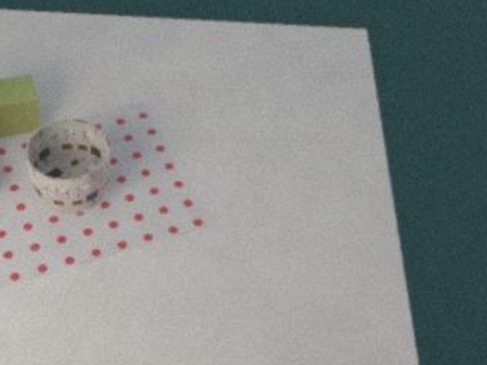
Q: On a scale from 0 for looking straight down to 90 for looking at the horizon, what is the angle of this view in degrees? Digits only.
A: 41
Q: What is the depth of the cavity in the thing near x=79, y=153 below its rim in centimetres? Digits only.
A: 7.2
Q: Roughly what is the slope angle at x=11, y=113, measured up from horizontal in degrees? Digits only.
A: 89
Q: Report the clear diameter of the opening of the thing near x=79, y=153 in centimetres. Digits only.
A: 10.7
